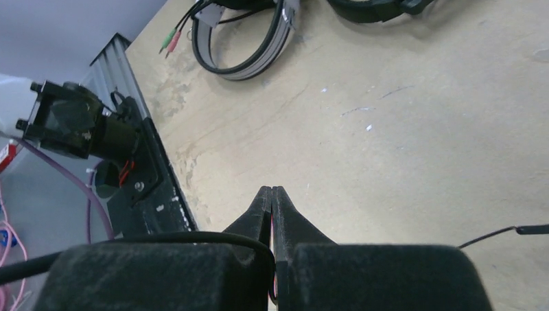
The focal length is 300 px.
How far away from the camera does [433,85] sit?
0.278 m

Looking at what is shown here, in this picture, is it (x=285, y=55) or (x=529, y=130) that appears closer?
(x=529, y=130)

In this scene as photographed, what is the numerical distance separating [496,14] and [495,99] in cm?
8.4

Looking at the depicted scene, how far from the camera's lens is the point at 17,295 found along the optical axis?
1.675 ft

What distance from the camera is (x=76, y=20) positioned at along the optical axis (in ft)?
1.889

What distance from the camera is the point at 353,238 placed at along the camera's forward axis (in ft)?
0.900

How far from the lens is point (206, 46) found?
1.408ft

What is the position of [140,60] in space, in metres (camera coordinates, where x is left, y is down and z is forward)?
(0.252, -0.178, 0.562)

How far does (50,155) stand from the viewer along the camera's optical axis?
627 millimetres

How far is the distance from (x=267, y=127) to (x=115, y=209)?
27.9 centimetres

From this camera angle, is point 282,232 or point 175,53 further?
point 175,53

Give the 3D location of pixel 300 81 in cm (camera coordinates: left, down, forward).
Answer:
(-3.1, -8.8, 35.7)

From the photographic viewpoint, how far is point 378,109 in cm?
29.8

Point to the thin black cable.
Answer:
(185,236)

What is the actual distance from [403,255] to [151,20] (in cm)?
66.7

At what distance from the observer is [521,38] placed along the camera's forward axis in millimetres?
252

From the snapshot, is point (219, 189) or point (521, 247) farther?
point (219, 189)

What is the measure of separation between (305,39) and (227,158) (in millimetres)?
178
